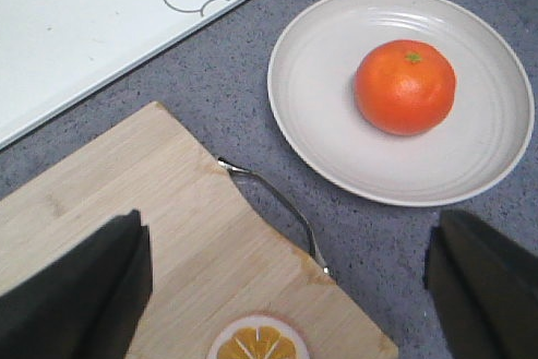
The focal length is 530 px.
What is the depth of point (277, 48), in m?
0.41
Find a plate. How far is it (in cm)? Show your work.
Pixel: (443, 166)
Opposite edges: (271, 56), (529, 136)
Size in the image = √((529 - 271)² + (136 - 56)²) = 270 px
Actual size ≈ 19.8 cm
Distance = focal length · actual size / size in the image = 530 · 19.8 / 270 = 38.9 cm
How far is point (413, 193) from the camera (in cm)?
38.2
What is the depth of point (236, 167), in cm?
38.0
